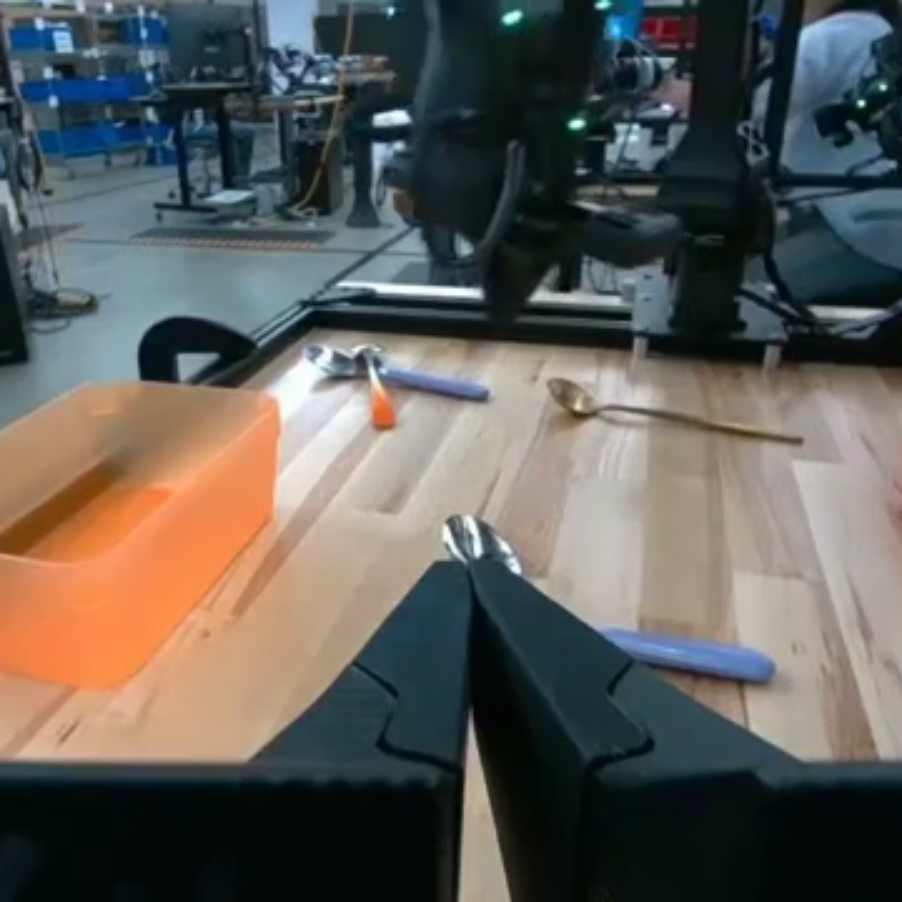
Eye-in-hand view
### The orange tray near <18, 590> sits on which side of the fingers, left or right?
Left

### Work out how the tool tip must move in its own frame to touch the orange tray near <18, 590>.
Left: 15.8 cm, down: 9.9 cm, forward: 18.0 cm

